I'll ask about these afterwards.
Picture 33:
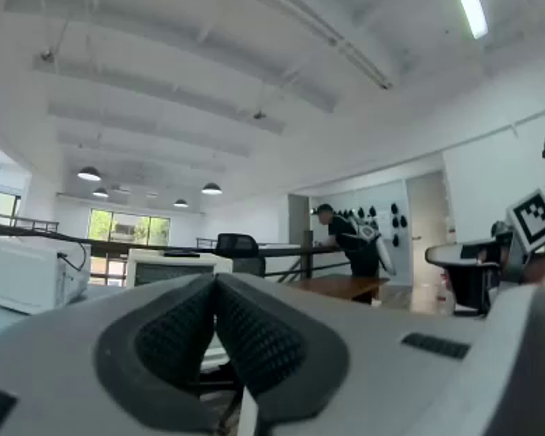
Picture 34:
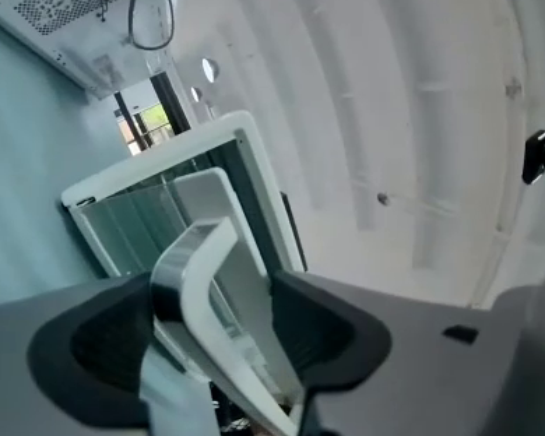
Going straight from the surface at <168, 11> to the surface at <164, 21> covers 2cm.
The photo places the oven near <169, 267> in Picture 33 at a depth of 75cm.
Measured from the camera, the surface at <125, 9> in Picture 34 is 16cm away.
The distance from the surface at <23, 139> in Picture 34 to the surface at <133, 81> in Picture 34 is 38cm.
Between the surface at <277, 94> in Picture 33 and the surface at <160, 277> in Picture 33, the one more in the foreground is the surface at <160, 277> in Picture 33.
